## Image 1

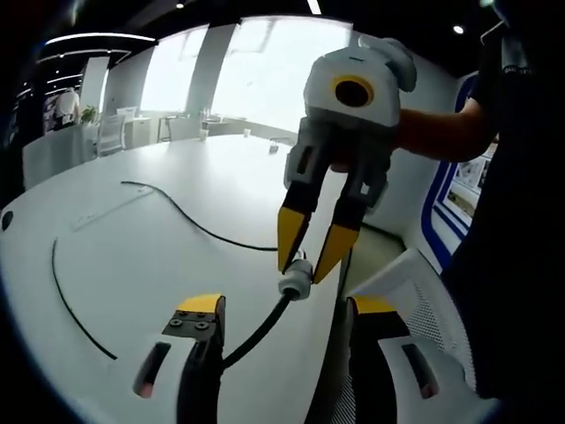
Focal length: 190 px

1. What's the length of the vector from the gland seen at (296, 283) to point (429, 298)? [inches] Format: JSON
{"value_in": 8.3}
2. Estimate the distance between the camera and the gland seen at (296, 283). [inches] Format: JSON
{"value_in": 4.7}
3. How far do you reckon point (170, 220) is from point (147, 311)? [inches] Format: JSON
{"value_in": 9.6}
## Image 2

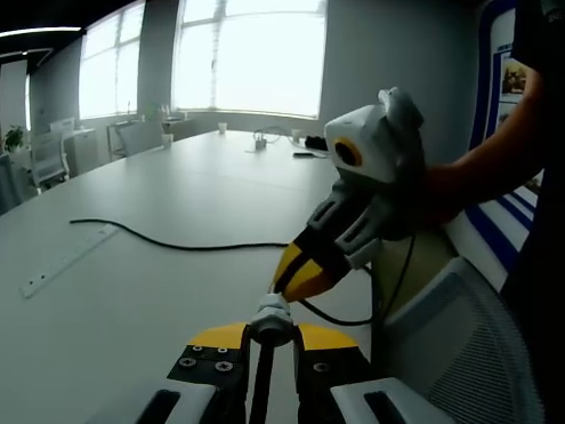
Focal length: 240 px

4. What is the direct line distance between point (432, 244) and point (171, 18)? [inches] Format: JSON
{"value_in": 164.2}
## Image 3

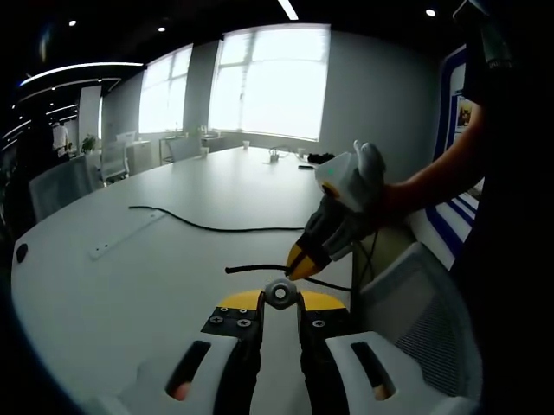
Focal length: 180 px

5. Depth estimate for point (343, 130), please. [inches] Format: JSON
{"value_in": 84.6}
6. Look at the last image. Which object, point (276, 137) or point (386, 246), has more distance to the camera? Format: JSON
{"value": "point (276, 137)"}
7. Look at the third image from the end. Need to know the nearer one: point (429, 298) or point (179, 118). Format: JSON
{"value": "point (429, 298)"}
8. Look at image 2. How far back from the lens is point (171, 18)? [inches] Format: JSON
{"value_in": 87.4}
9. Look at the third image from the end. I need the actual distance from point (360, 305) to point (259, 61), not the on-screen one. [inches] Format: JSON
{"value_in": 125.1}
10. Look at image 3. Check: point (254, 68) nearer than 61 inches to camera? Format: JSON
{"value": false}
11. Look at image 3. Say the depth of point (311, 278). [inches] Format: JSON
{"value_in": 14.1}
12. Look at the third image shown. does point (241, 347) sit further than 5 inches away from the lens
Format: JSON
{"value": false}
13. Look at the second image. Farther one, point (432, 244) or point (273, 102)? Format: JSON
{"value": "point (273, 102)"}
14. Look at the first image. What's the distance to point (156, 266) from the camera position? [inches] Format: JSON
{"value_in": 10.5}
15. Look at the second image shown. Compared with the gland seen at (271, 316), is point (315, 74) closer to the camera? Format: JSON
{"value": false}
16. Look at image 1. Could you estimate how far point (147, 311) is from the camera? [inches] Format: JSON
{"value_in": 7.5}
